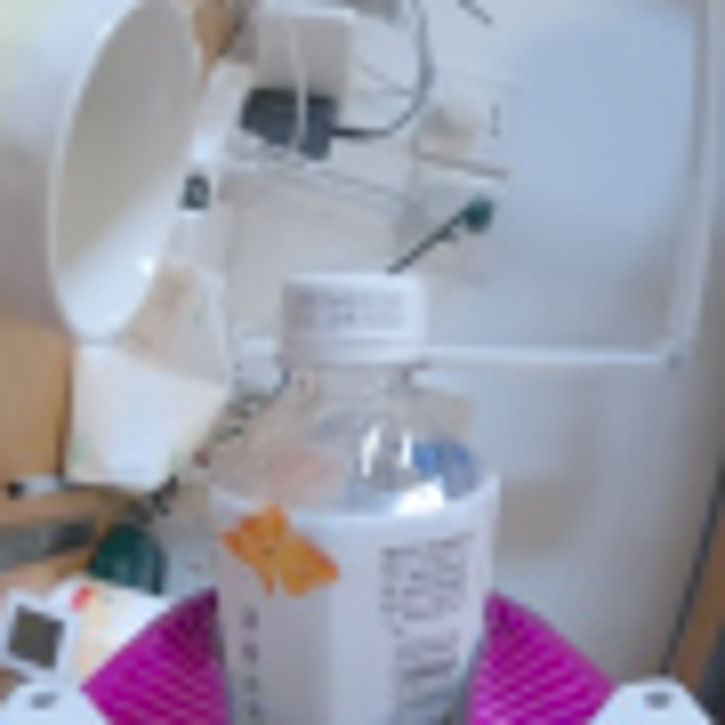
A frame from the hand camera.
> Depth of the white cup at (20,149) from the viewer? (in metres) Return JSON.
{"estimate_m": 0.118}
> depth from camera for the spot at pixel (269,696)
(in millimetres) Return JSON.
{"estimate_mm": 107}
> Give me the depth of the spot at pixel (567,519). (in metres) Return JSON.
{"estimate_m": 0.600}
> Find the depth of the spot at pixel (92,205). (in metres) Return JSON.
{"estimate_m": 0.196}
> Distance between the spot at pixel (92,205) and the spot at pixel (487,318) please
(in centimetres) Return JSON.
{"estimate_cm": 44.0}
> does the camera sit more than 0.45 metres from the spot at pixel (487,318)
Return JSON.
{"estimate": true}
